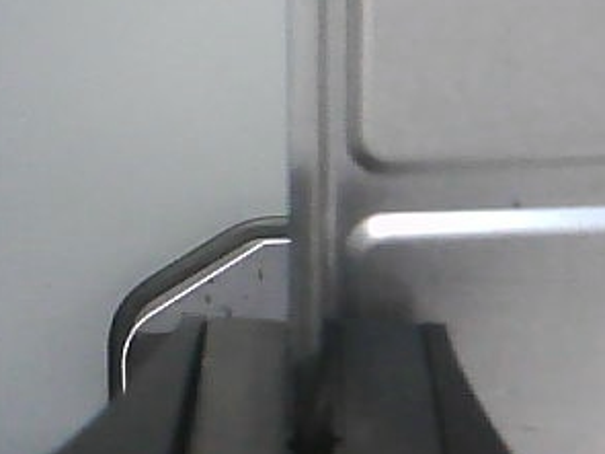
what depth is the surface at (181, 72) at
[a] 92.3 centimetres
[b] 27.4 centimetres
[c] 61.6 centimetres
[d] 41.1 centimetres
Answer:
[a] 92.3 centimetres
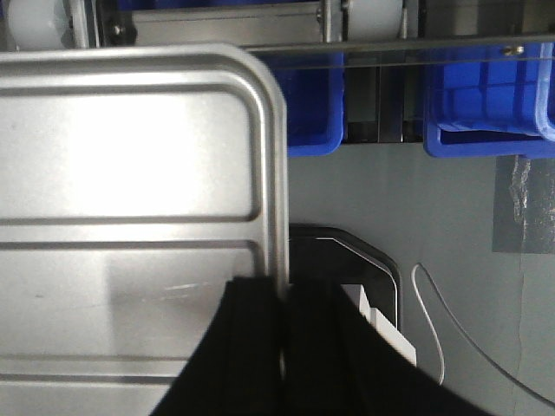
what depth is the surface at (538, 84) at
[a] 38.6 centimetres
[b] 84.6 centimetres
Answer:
[a] 38.6 centimetres
